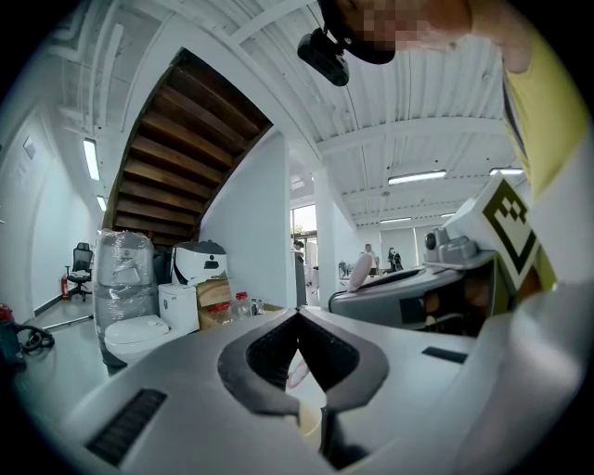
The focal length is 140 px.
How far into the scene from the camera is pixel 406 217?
13.717ft

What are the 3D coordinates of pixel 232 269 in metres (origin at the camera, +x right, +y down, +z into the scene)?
(-0.743, 0.365, 1.554)

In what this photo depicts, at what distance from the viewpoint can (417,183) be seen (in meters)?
2.634

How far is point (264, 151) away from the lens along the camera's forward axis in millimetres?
1577

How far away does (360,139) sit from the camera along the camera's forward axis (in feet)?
5.072

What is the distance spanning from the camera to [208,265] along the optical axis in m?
1.232

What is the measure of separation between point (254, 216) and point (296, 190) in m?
3.686

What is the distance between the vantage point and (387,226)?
4955 millimetres

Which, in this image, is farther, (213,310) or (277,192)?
(277,192)

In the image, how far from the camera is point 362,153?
6.621 feet

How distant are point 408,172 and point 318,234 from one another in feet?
8.060

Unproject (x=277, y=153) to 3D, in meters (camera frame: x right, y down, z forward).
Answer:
(-0.199, -0.978, 1.451)

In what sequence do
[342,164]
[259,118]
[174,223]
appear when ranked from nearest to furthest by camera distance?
1. [259,118]
2. [174,223]
3. [342,164]

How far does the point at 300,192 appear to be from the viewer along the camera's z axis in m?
4.752

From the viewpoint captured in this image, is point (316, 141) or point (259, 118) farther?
point (316, 141)

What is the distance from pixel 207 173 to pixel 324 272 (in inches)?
79.76

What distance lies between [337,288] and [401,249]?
480.2cm

